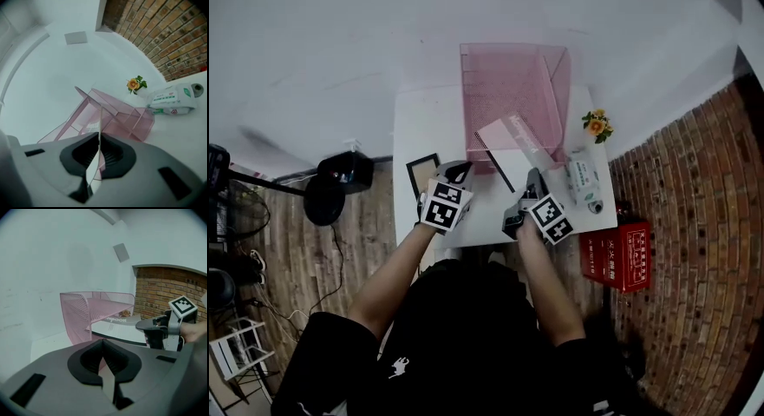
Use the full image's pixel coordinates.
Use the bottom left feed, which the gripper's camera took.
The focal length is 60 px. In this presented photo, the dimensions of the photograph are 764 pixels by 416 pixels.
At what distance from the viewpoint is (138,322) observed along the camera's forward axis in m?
0.191

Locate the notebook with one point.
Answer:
[121, 329]

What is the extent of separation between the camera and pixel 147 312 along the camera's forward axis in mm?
757

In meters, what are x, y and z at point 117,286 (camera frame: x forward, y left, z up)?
(0.737, -0.185, 0.330)

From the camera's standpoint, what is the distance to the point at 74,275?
35.9 centimetres

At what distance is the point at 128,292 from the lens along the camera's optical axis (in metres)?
0.709

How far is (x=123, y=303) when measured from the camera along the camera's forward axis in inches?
10.82

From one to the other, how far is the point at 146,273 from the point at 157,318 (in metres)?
0.863

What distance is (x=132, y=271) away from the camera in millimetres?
661

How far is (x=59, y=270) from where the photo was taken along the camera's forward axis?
278 mm

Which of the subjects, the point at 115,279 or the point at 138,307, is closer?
the point at 115,279

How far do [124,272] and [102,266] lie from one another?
1.109 ft

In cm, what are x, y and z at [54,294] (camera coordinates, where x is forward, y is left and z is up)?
(30.3, 30.4, 10.8)

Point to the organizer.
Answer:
(82, 315)

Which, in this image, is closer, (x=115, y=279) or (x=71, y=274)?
(x=71, y=274)

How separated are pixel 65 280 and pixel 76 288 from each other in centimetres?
9.2

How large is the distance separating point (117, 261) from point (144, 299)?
629 mm

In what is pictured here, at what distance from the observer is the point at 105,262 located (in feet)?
1.701

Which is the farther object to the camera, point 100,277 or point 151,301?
point 151,301
